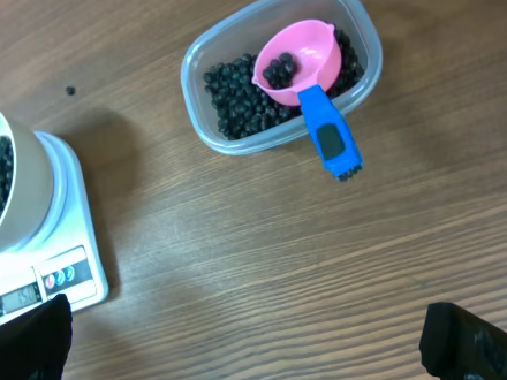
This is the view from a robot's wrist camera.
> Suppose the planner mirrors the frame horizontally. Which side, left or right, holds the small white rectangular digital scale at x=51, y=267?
Right.
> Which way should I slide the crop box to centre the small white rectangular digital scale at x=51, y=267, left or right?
Left.
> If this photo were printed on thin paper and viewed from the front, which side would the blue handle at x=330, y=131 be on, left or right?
Right.
